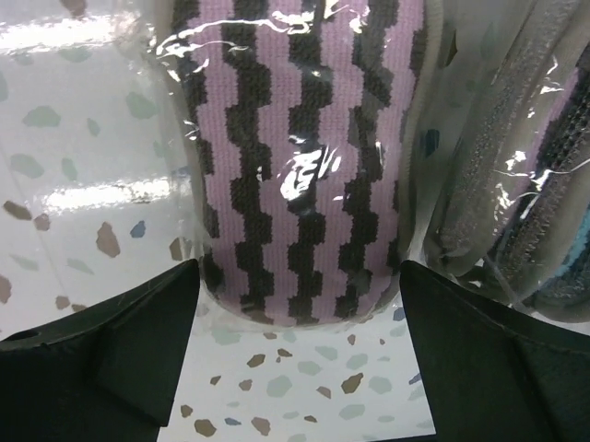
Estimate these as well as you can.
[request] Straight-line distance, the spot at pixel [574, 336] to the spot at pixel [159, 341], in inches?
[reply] I get 4.2 inches.
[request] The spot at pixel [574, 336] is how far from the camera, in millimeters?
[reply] The spot at pixel [574, 336] sits about 73 millimeters away.
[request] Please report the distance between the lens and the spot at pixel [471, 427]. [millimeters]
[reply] Roughly 88 millimeters.
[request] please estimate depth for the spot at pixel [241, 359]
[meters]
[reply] Close to 0.234 meters.
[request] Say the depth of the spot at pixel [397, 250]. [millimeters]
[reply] That's 145 millimeters.
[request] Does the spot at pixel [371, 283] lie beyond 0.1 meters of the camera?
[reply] Yes.
